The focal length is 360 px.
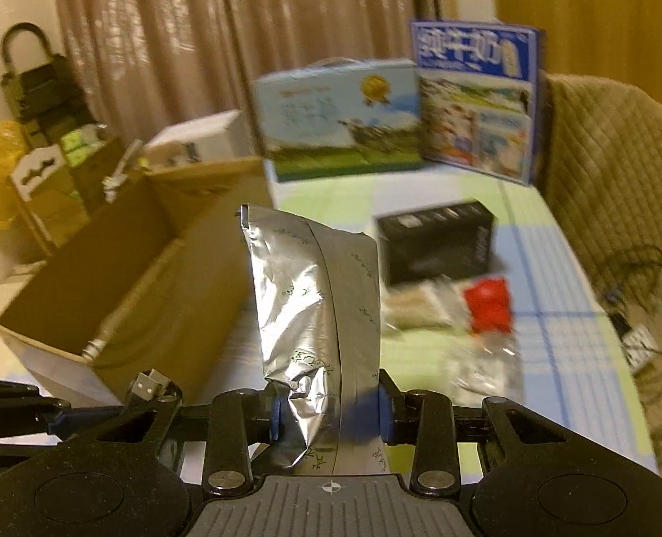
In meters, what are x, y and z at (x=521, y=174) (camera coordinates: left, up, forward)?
(-0.327, 0.167, 0.539)

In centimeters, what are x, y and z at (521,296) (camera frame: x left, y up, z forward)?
(-21.3, -2.9, 35.9)

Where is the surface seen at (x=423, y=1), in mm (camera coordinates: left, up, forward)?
(-352, 1045, 1065)

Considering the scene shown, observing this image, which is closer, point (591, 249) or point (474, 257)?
point (474, 257)

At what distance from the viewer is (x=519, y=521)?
0.131ft

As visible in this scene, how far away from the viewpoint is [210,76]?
142.3 centimetres

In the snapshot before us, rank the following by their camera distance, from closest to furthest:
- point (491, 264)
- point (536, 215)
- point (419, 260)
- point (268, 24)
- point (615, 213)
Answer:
point (419, 260), point (491, 264), point (536, 215), point (615, 213), point (268, 24)

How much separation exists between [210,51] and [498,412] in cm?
173.6

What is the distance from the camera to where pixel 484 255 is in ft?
1.226

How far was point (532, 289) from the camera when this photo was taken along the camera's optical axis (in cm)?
36.4

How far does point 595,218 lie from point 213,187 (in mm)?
753

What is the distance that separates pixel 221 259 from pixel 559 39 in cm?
71.6

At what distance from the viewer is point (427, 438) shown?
0.228 feet

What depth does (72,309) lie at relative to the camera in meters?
0.365

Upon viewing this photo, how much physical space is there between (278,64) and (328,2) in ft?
1.182

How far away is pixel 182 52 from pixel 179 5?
0.242 m

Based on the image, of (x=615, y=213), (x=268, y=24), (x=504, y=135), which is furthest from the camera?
(x=268, y=24)

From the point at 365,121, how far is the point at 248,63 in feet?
3.464

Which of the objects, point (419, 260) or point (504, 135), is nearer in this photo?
point (419, 260)

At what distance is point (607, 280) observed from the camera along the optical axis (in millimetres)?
685

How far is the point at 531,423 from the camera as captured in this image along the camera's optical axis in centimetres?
7.0

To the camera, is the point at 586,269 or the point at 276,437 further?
the point at 586,269

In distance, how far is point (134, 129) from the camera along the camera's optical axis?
5.231 feet
